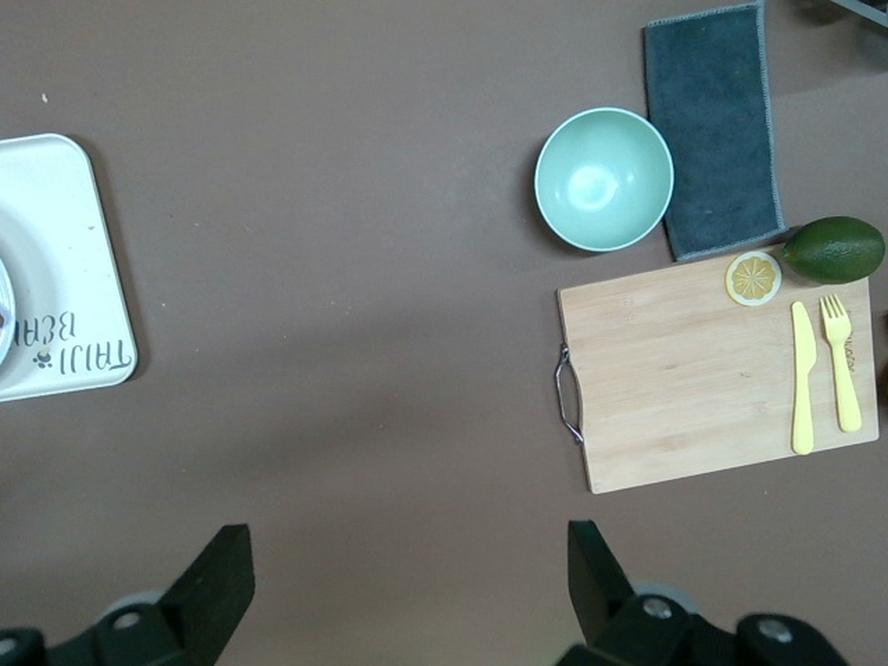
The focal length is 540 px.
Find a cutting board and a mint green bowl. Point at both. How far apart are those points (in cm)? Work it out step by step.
Cutting board: pixel (686, 375), depth ≈ 58.3 cm
Mint green bowl: pixel (605, 176), depth ≈ 55.0 cm
Difference across the image ≈ 22.8 cm
Depth difference = 58.3 - 55.0 = 3.3 cm
Distance = sqrt(difference across the image^2 + depth difference^2) = sqrt(22.8^2 + 3.3^2) = 23.0 cm
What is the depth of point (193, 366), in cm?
58.9
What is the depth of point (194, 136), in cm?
55.1
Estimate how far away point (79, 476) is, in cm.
60.8
